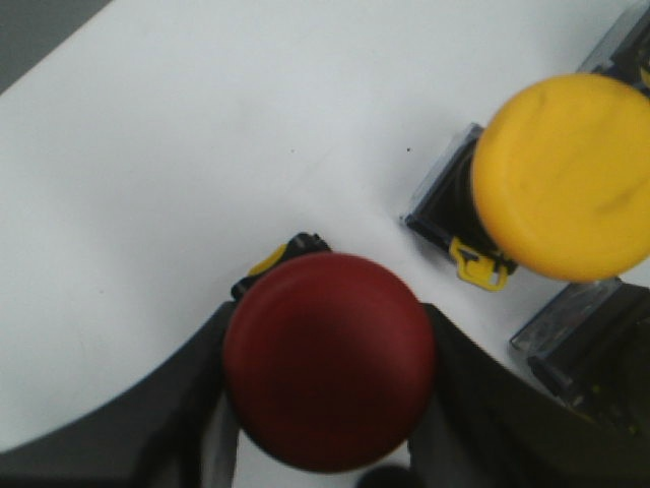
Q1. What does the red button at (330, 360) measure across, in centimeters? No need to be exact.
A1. roughly 4 centimeters

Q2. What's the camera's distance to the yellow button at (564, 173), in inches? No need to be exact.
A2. roughly 4 inches

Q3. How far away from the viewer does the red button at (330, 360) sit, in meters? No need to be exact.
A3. roughly 0.09 meters

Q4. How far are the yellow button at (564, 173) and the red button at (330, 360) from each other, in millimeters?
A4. roughly 54 millimeters

